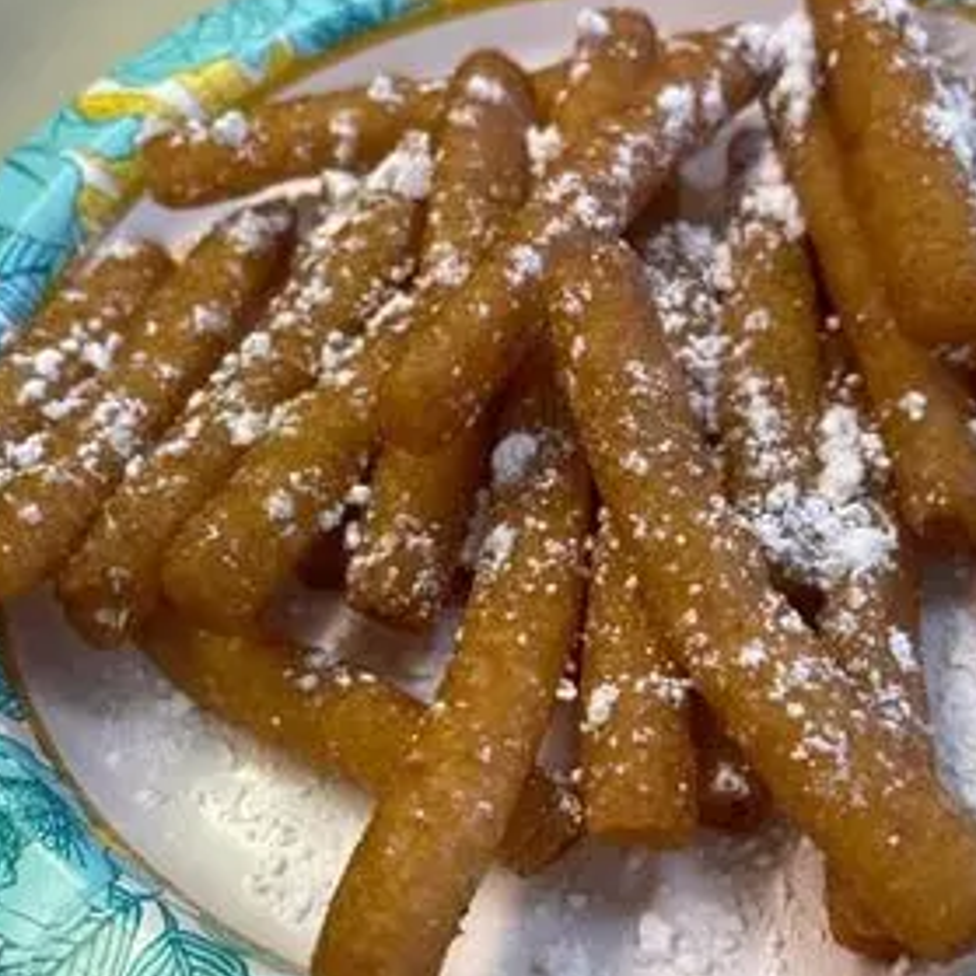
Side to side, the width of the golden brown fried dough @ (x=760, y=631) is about 1.7 cm.
